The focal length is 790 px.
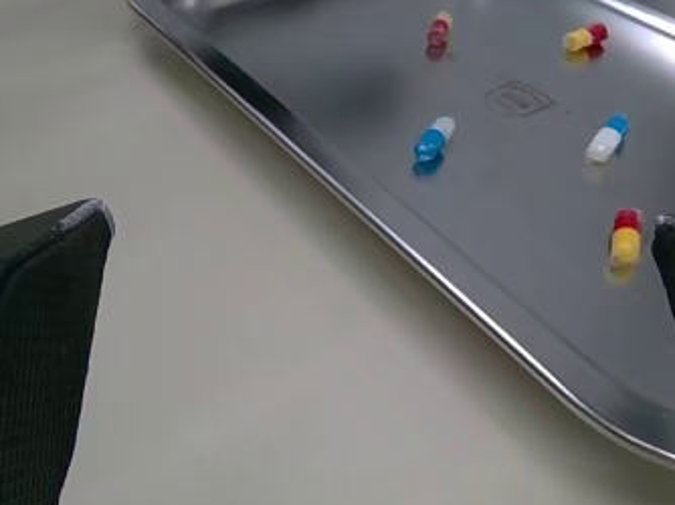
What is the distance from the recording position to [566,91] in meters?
0.286

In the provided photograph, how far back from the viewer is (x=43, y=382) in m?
0.078

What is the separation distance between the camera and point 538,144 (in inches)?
10.31

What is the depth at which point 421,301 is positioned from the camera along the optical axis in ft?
0.691

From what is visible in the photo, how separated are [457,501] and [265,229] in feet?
0.321

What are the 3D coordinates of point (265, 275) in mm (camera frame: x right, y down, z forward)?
(-20, 6, 219)

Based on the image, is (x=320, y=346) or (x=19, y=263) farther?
(x=320, y=346)

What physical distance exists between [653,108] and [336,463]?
7.04 inches

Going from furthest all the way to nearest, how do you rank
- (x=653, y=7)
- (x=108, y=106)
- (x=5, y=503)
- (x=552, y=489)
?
(x=653, y=7) > (x=108, y=106) > (x=552, y=489) > (x=5, y=503)

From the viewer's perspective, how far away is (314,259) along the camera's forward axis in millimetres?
223

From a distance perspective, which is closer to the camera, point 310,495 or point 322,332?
point 310,495

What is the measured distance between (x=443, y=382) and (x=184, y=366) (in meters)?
0.063

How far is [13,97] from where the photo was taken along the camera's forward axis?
290mm

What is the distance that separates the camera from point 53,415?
0.081m

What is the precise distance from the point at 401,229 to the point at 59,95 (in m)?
0.157

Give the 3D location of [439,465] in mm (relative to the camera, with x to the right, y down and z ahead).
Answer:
(22, 46, 176)

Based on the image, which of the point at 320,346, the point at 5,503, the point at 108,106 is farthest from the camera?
the point at 108,106

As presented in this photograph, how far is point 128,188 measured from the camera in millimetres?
248

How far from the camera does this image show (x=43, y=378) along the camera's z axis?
0.078 metres

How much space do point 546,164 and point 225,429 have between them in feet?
0.445

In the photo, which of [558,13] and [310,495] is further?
[558,13]

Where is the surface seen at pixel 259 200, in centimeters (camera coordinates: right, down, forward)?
(-2.4, -1.6, 24.2)

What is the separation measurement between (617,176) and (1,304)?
21.7 centimetres
